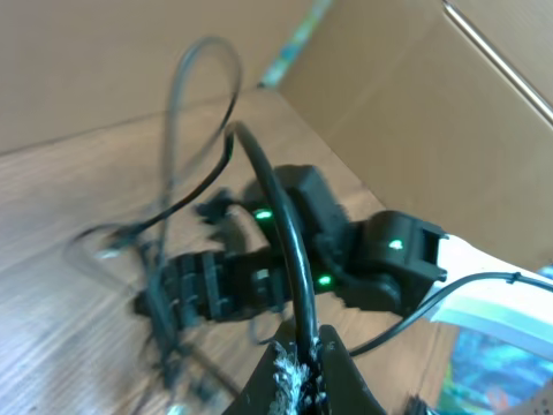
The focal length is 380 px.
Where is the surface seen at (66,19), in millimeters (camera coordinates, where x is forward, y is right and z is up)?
(477, -253, 228)

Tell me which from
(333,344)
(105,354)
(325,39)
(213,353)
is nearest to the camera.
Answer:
(333,344)

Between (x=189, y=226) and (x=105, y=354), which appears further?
(x=189, y=226)

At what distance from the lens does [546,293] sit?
29.6 cm

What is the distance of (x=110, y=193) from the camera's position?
0.630 m

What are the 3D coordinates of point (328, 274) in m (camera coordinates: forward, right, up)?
(0.317, 0.045, -0.057)

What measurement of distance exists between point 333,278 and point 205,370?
0.323m

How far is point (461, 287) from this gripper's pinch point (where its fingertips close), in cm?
23.7

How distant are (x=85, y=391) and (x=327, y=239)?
365 mm

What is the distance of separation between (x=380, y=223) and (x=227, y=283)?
15.3 cm

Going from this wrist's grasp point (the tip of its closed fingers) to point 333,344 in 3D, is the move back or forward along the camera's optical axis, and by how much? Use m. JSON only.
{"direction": "back", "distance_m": 0.017}

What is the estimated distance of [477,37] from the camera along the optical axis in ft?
2.446

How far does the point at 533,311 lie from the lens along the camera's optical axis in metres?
0.276

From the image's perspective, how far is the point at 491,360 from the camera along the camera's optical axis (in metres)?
1.048

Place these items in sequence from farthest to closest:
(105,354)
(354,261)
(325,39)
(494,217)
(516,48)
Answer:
(325,39) → (494,217) → (516,48) → (105,354) → (354,261)

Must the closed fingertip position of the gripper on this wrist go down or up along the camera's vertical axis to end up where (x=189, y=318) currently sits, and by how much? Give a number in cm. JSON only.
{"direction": "down", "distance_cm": 6.5}

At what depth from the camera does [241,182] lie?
797 millimetres

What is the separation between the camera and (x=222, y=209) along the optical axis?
384 mm

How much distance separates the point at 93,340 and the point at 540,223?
3.003 feet

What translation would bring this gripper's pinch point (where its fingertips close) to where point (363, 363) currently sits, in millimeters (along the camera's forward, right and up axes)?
(594, 156, -260)

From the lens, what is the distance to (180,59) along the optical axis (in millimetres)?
698

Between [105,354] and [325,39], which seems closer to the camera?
[105,354]

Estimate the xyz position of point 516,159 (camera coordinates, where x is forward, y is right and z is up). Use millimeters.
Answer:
(792, 543, 108)

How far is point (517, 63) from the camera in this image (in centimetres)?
72.0

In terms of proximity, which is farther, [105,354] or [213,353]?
[213,353]

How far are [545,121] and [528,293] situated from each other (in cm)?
61.9

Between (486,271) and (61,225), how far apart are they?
0.550 metres
